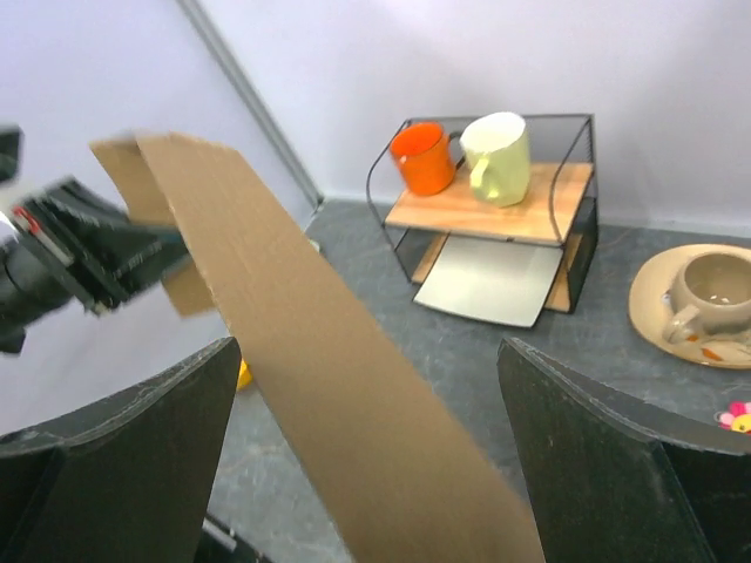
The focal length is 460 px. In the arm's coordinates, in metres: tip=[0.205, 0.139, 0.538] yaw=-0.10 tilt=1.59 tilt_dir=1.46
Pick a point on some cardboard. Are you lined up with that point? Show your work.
Cardboard: pixel (403, 480)
Going straight down, the gripper lands at: (401, 391)
Offset right in the image ≈ 0.001 m
Offset up in the image ≈ -0.034 m
Image right, in the arm's axes = (cos(yaw), sin(yaw)) = (cos(-0.10), sin(-0.10)) = (0.995, -0.100)
Image up, in the arm's axes = (-sin(yaw), cos(yaw)) = (0.100, 0.995)
Move = offset right × image right + offset up × image up = 0.001 × (0.995, -0.100) + (-0.034) × (0.100, 0.995) = (-0.002, -0.034) m
Target = tip + move = (0.205, 0.139) + (-0.002, -0.034) = (0.203, 0.105) m
Distance to move = √((-0.002)² + (-0.034)²) = 0.034 m
Lined up (within 0.02 m)? 0.034 ≥ 0.02, so no
